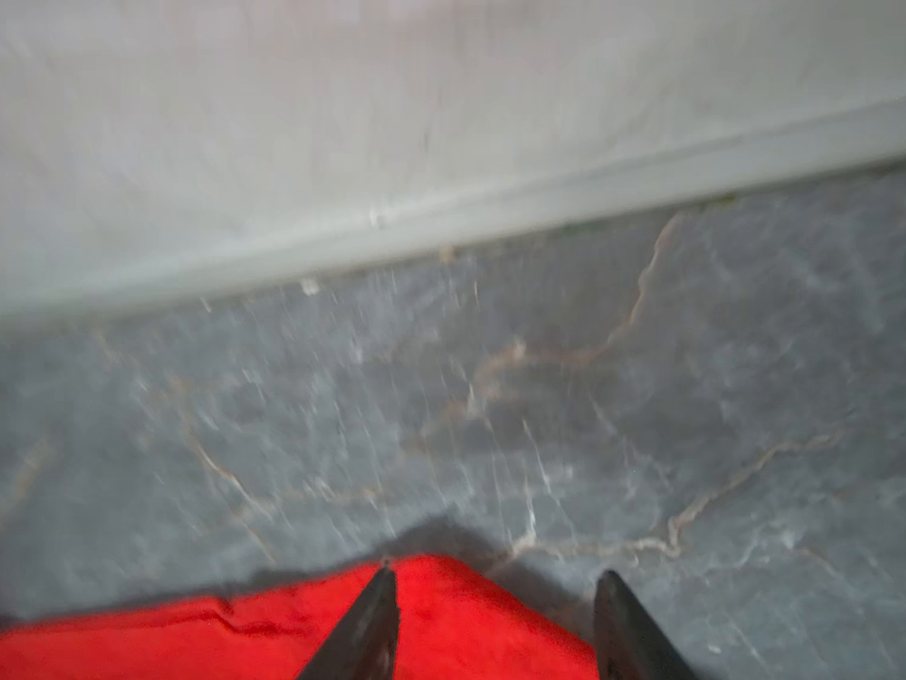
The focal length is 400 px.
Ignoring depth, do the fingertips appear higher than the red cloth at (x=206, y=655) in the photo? Yes.
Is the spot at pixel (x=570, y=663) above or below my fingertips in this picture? Below.
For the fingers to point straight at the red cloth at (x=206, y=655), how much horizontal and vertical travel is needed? 12.0 centimeters left, then 9.1 centimeters down.
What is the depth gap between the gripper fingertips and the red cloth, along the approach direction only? 3.7 centimeters.
